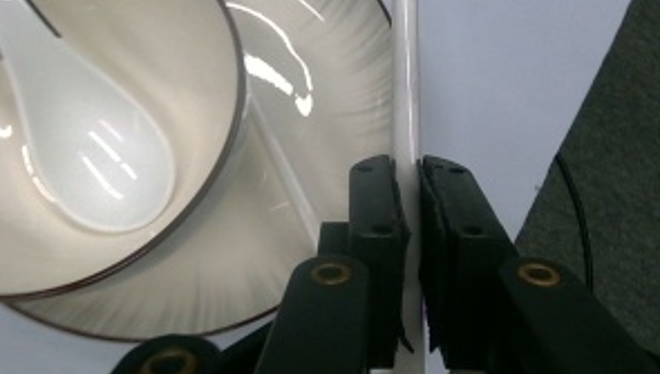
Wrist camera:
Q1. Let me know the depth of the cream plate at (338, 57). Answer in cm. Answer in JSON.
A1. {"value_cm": 21.1}

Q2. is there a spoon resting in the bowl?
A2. yes, there is

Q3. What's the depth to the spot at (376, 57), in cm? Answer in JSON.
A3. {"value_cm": 20.2}

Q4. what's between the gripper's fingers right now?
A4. a long, thin white stick-like object is between the fingers.

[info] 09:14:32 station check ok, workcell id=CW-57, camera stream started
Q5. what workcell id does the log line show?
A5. CW-57

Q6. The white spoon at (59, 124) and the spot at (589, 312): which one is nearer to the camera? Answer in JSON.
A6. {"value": "spot at (589, 312)"}

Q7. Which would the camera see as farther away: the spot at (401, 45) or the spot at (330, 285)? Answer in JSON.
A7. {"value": "spot at (401, 45)"}

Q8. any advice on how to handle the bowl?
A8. gently, keeping it level

